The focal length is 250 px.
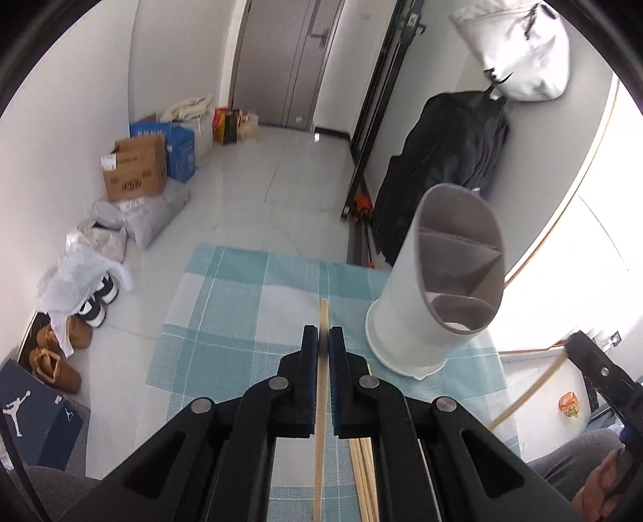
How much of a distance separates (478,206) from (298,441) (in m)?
0.282

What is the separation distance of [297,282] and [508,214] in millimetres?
421

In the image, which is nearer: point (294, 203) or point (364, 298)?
point (364, 298)

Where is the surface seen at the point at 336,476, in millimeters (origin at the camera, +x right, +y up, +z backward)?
(14, -181, -166)

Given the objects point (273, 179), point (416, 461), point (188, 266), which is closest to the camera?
point (416, 461)

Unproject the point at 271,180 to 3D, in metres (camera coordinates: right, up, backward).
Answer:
(-0.280, 0.536, -1.325)

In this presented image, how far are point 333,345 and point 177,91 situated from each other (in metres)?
1.802

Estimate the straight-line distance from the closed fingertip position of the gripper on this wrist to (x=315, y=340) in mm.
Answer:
28

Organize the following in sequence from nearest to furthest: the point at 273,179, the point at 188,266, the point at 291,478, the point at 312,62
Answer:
1. the point at 291,478
2. the point at 188,266
3. the point at 273,179
4. the point at 312,62

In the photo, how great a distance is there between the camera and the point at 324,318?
0.128 m

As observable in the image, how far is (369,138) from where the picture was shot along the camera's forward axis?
873 millimetres

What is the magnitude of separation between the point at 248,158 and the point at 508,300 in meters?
1.610

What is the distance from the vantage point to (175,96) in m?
1.063

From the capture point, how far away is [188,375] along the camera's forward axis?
19.9cm

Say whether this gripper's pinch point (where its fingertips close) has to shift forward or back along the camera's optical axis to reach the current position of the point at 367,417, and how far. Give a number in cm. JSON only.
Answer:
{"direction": "back", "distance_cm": 6.6}

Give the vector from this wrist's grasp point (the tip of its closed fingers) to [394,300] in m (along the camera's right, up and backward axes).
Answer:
(0.066, 0.011, -0.085)

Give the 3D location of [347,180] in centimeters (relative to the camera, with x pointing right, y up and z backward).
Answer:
(17.5, 61.0, -152.5)

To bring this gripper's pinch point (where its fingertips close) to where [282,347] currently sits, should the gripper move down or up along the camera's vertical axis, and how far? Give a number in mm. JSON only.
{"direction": "down", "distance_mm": 42}

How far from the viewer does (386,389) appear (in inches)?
2.85

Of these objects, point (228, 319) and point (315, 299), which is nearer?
point (228, 319)

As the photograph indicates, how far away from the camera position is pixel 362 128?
6.129 ft

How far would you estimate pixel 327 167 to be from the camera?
62.85 inches

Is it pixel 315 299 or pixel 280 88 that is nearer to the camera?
pixel 315 299

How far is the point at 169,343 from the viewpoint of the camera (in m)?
0.213

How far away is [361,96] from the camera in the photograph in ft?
6.072

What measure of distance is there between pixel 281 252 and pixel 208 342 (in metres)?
0.737

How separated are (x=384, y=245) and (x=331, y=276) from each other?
12.60 inches
